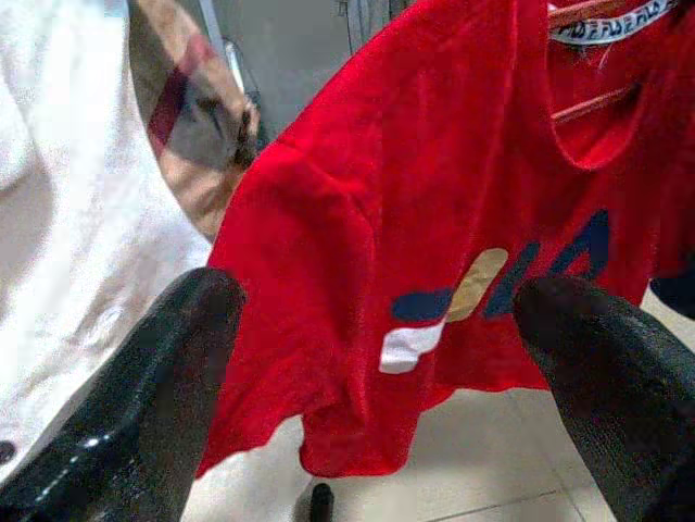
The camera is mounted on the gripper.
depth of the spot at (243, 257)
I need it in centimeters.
roughly 20.9 centimeters

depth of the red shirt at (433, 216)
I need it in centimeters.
roughly 23.9 centimeters

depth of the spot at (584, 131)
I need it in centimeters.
roughly 27.0 centimeters

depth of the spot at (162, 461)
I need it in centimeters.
roughly 6.3 centimeters

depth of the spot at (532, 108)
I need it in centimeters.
roughly 22.3 centimeters

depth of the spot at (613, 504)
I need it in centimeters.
roughly 7.4 centimeters

